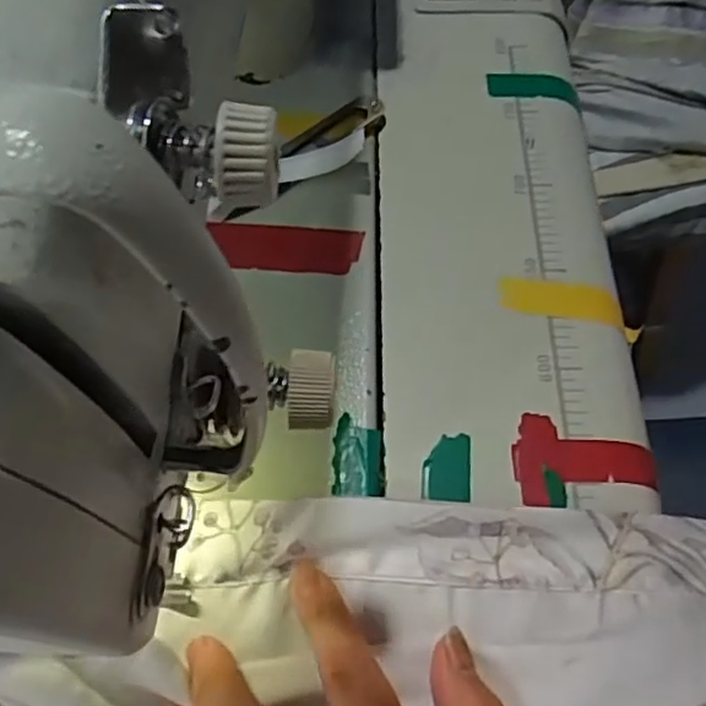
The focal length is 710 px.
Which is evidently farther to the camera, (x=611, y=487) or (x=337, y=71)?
(x=337, y=71)

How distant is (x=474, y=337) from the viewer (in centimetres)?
51.9

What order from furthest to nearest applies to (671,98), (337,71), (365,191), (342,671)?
(671,98) → (337,71) → (365,191) → (342,671)

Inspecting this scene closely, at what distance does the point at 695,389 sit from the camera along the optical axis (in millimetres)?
1125

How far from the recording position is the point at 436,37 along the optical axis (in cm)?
40.1

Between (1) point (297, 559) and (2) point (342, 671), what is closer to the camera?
(2) point (342, 671)

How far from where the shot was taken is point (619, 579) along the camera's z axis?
0.277 m

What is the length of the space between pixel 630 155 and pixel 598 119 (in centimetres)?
5.4

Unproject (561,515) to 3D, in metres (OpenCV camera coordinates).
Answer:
(0.080, 0.062, 0.283)

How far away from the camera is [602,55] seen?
0.802 metres

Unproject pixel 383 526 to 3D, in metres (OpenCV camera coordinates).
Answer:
(0.011, 0.065, 0.277)

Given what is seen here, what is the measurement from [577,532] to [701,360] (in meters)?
0.978

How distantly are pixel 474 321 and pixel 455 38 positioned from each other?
0.197 meters

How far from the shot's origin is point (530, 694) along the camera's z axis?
0.252m

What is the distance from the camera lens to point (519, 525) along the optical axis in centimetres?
28.2

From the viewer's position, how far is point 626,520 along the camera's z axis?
0.936 feet

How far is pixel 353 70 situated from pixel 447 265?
0.157 metres

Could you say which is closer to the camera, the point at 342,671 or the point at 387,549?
the point at 342,671

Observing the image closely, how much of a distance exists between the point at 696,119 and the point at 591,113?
0.115 metres

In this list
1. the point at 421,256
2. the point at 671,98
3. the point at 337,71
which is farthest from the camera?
the point at 671,98

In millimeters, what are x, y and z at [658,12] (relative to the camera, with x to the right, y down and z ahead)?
(358, -398, 816)

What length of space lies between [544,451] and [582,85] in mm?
627

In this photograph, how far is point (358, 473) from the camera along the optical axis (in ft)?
0.967
